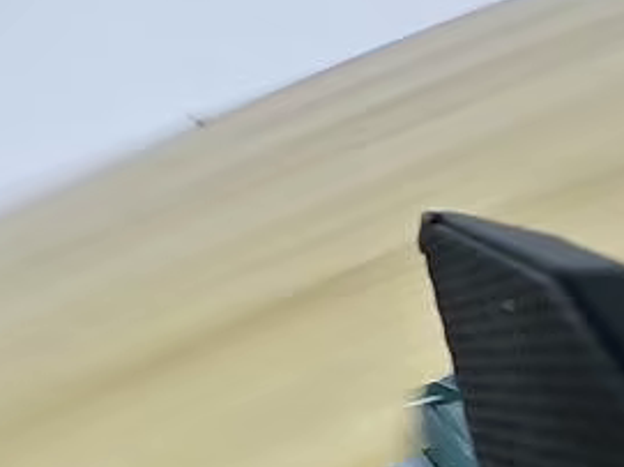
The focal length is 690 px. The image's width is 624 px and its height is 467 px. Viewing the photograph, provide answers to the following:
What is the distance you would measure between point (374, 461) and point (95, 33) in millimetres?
531

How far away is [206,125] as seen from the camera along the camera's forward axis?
0.786 metres

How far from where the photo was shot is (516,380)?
8.3 cm

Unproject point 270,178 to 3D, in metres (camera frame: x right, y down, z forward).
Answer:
(-0.035, -0.047, 0.596)

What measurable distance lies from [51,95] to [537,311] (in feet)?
2.241

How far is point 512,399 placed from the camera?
8.5 cm

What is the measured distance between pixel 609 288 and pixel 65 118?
689 millimetres

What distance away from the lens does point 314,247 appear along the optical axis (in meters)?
0.448

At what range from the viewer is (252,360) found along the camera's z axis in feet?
1.196

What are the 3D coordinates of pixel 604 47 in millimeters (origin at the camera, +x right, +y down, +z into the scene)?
(224, -149, 599)

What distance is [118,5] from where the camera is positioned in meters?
0.660

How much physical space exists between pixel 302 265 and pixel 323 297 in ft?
0.138

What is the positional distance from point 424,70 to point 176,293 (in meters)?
0.372

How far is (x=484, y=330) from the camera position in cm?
9.0

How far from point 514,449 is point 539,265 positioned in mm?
22

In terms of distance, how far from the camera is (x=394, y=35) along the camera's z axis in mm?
754

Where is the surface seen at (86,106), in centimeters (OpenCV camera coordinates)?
(-23.3, -13.1, 69.2)

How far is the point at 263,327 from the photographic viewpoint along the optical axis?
0.387 meters

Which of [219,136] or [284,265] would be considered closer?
[284,265]
